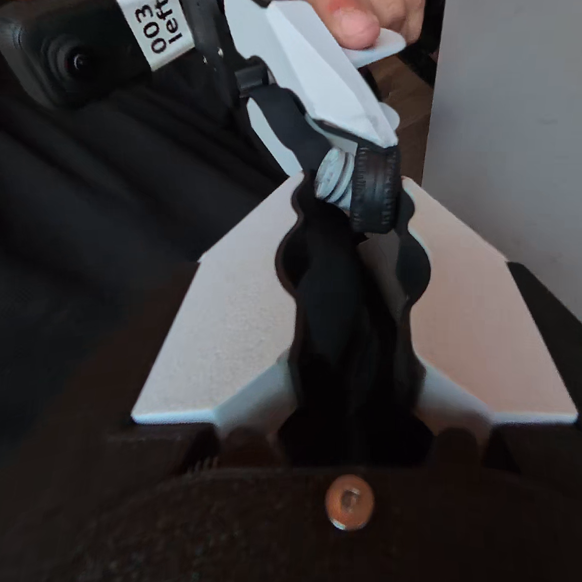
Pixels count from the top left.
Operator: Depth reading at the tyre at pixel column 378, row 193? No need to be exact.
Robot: 12 centimeters
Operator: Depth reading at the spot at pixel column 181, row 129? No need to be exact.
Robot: 35 centimeters
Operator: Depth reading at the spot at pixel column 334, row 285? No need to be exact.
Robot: 34 centimeters
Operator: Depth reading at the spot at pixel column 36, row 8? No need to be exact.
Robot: 17 centimeters
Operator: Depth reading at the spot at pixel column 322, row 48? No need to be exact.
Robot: 12 centimeters
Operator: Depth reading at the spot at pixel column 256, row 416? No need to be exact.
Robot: 7 centimeters
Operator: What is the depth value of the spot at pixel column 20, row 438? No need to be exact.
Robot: 25 centimeters
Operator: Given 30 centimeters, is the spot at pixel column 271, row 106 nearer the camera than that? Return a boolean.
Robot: true
